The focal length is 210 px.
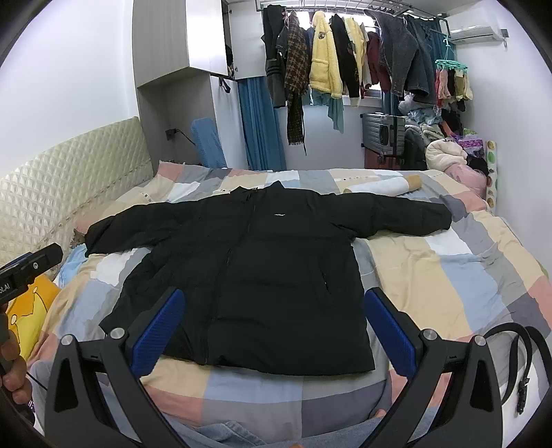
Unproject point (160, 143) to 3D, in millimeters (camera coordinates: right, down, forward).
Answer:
(-905, -671, 1442)

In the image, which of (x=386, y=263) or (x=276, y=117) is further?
(x=276, y=117)

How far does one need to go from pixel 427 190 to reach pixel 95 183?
167.8cm

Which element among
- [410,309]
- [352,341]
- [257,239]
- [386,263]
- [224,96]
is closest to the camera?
[352,341]

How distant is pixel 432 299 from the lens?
0.352 m

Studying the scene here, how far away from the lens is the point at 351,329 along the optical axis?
298 millimetres

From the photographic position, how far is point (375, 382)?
9.58 inches

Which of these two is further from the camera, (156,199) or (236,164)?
(236,164)

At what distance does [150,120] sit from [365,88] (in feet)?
5.968

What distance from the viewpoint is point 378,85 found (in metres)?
1.818

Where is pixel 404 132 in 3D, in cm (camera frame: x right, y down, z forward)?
(125.7, -90.2, 160.5)

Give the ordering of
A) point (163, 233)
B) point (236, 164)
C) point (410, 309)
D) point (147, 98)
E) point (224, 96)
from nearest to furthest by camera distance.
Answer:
point (410, 309) < point (163, 233) < point (147, 98) < point (224, 96) < point (236, 164)

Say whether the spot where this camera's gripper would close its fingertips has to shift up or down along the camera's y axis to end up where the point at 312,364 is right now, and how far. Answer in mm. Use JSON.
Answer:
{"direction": "down", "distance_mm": 168}

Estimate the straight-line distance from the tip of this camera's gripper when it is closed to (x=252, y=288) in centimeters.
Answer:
28.0

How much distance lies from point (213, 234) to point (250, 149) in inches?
76.26

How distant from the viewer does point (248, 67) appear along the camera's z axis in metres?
1.794

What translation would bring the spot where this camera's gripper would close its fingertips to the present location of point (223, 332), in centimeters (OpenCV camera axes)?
(-8.3, 13.7, 18.5)

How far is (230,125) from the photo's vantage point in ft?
5.932

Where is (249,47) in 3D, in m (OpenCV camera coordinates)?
(-0.253, -1.915, 1.652)

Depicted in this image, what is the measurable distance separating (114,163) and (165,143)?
2.071 ft

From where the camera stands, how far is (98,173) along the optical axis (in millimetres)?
851

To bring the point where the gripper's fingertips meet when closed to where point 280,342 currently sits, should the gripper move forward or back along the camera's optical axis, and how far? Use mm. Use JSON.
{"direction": "forward", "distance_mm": 165}

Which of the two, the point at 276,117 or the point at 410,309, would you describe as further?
the point at 276,117

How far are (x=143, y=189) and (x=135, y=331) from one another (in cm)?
109.0

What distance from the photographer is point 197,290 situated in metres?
0.409

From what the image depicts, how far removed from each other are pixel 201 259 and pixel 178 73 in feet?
4.516

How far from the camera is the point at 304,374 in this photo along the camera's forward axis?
0.264m
